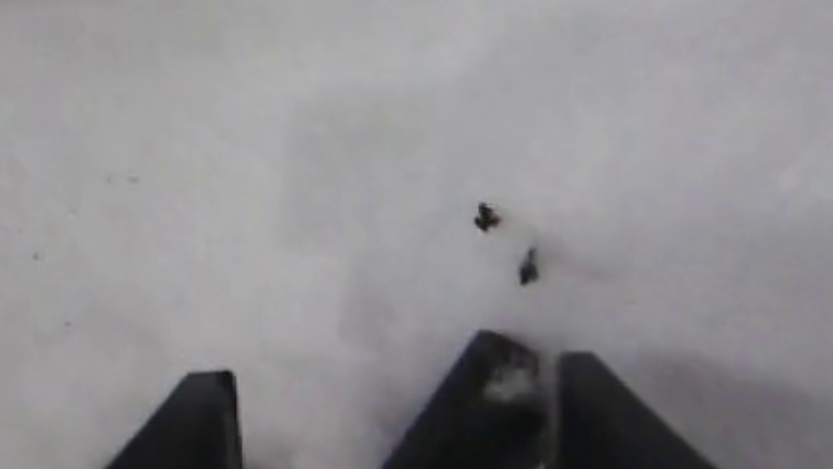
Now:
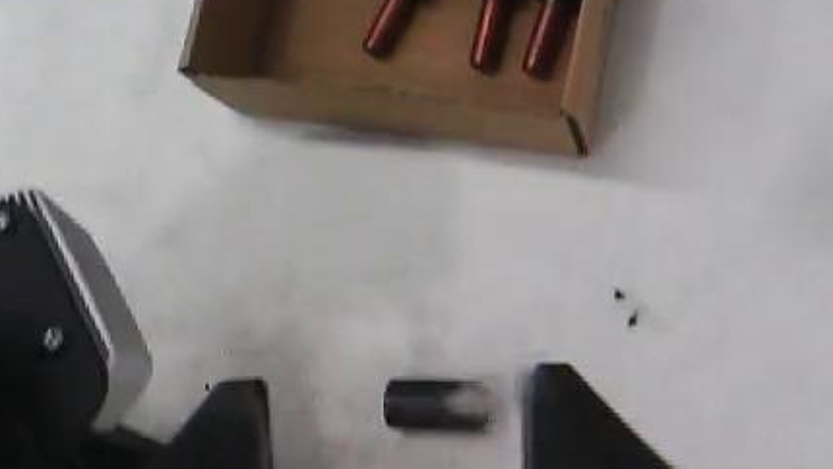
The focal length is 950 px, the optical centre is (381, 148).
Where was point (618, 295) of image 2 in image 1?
[487, 219]
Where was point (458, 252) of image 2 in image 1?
[125, 194]
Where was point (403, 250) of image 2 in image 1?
[14, 213]
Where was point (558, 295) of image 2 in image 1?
[354, 244]
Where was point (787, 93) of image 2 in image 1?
out of view
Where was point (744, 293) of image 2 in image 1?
[772, 155]
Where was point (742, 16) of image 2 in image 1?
out of view
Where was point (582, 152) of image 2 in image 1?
out of view
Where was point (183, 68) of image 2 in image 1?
out of view
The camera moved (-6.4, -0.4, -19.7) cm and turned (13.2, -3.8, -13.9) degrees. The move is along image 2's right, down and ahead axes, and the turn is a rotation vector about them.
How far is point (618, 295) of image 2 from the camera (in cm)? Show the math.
Same point in image 1: (487, 219)
Lens distortion: small
With the camera's turn undone = (487, 219) rotated by (-13.2, 3.8, 13.9) degrees = (509, 480)
Parallax in y = 480 − 295 = 185 px
Pixels from centre = 480 − 148 = 332 px
Depth = (focal length × move down − pixels from centre × move ahead) ÷ parallax = (950 × (-0.4) − 332 × (-19.7)) ÷ 185 = (-380 − (-6540.4)) ÷ 185 = 6160.4 ÷ 185 = 33.3 cm
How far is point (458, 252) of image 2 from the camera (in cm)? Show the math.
Same point in image 1: (125, 194)
Lens distortion: small
With the camera's turn undone = (125, 194) rotated by (-13.2, 3.8, 13.9) degrees = (154, 358)
Parallax in x = 154 − 458 = -304 px
Pixels from centre = 154 − 381 = -227 px
Depth = (focal length × move right − pixels from centre × move ahead) ÷ parallax = (950 × (-6.4) − (-227) × (-19.7)) ÷ (-304) = (-6080 − 4471.9) ÷ (-304) = -10551.9 ÷ (-304) = 34.7 cm
